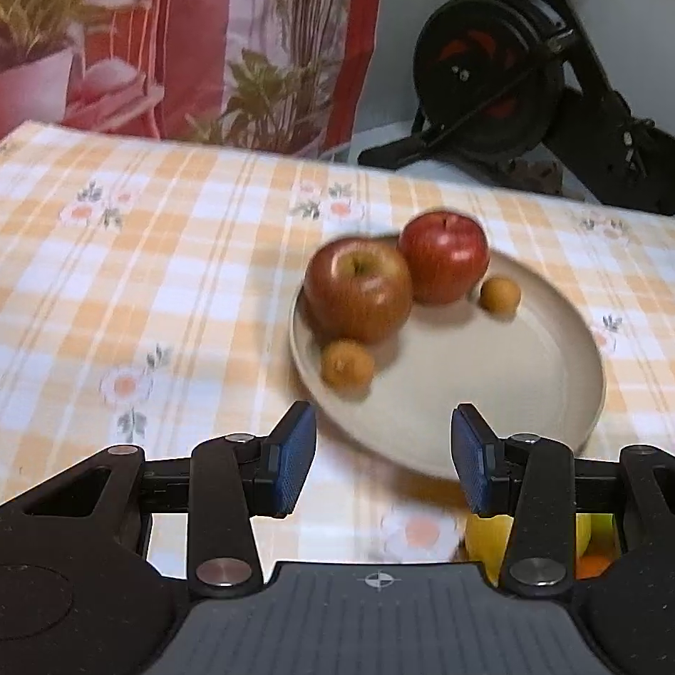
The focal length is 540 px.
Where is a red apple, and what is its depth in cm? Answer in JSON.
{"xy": [445, 248], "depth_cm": 32.9}
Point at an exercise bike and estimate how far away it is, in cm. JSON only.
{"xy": [492, 55], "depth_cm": 128.5}
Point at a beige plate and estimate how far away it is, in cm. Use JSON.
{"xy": [532, 371], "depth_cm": 33.5}
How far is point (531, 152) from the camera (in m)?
1.508
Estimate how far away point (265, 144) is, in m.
0.906
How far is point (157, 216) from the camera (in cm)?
38.9
